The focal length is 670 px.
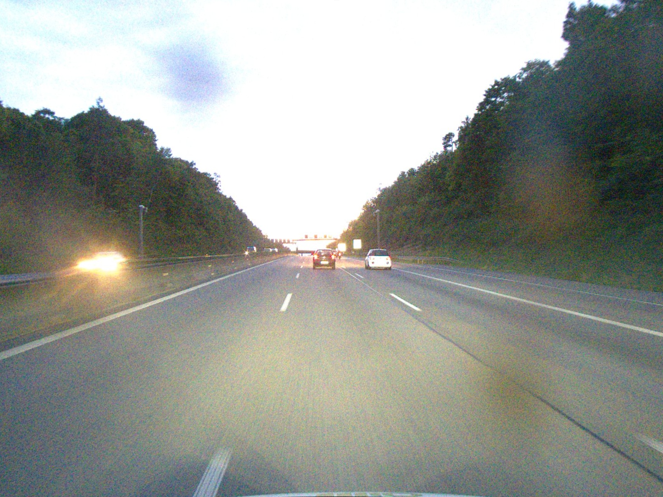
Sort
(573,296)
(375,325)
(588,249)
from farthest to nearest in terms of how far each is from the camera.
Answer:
(588,249), (573,296), (375,325)

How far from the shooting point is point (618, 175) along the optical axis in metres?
45.3

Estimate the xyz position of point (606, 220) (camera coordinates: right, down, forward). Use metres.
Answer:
(16.36, -1.58, 39.67)

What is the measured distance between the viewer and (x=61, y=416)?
6062 mm

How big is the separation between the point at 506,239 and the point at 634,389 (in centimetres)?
5174

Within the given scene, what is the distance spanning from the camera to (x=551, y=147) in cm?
5597

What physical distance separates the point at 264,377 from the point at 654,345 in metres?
6.73

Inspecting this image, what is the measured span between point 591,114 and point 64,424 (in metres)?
52.1

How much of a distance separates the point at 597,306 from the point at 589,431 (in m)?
13.5

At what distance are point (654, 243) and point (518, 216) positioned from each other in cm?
3573

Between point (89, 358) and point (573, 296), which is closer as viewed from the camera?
point (89, 358)

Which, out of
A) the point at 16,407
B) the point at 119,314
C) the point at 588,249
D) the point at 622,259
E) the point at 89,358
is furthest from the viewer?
the point at 588,249

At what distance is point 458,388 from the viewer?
734 cm

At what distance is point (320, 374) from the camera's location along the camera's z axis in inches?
319

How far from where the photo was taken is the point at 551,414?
20.5 feet

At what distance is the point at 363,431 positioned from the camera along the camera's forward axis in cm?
561

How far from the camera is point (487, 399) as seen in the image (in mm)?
6833

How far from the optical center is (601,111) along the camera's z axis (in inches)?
1968

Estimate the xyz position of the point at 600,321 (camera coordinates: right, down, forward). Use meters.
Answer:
(5.77, 1.49, 14.34)

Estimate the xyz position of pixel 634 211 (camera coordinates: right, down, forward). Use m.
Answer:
(19.59, -2.30, 43.15)

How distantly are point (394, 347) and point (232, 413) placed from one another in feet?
14.6

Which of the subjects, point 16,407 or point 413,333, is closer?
point 16,407

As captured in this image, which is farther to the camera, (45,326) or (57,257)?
(57,257)
